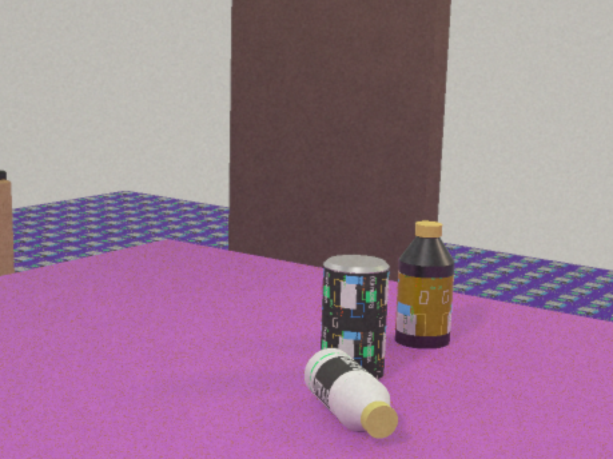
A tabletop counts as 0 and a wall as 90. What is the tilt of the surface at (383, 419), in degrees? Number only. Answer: 90
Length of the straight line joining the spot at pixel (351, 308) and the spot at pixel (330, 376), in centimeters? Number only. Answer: 10.4
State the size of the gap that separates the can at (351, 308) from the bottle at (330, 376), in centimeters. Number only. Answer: 2.5
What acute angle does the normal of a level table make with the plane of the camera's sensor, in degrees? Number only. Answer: 11
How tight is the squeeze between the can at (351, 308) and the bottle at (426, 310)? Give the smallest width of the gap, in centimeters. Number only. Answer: 9.7
